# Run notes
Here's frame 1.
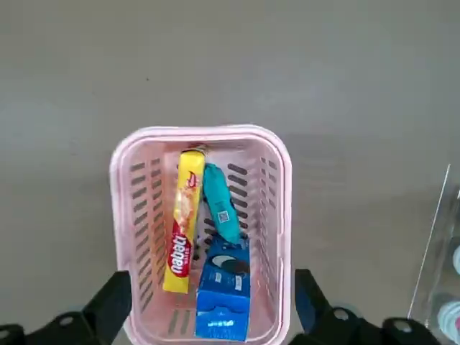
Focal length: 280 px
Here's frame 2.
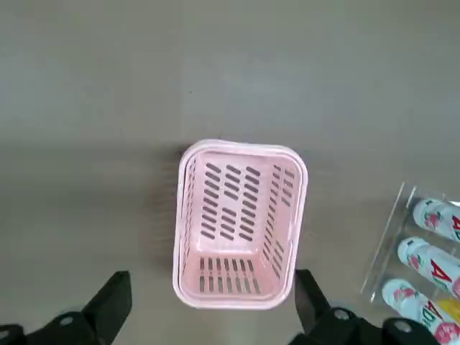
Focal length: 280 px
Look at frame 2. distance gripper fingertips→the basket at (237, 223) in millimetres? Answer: 446 mm
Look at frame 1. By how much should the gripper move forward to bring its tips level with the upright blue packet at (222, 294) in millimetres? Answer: 132 mm
